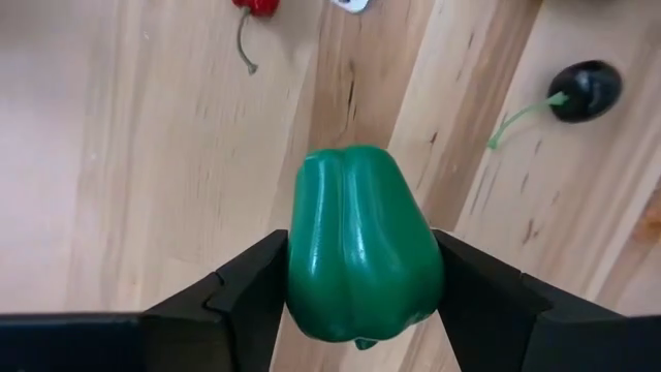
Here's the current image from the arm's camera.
Q1. I want the one farther from the camera, the green toy pepper @ (360, 207) or pixel (82, 150).
A1. pixel (82, 150)

Q2. From the camera's point of view, is pixel (304, 298) more than 18 centimetres away?
A2. nope

Q3. For the log: distance between the green toy pepper @ (360, 207) and pixel (500, 331)?
A3. 4.1 centimetres

Q4. Let me know the depth of pixel (626, 129).
A4. 15.5 centimetres

Q5. How much is the distance from pixel (626, 129) to pixel (169, 252)?
A5. 22.4 centimetres

Q6. I'd like the distance from the camera to pixel (24, 210).
A6. 15.2 centimetres

Q7. As seen in the photo, which lies farther from the camera: pixel (169, 252) or pixel (500, 331)?
A7. pixel (169, 252)

Q8. Tell me the distance from the camera to pixel (429, 222).
A8. 16.3 centimetres

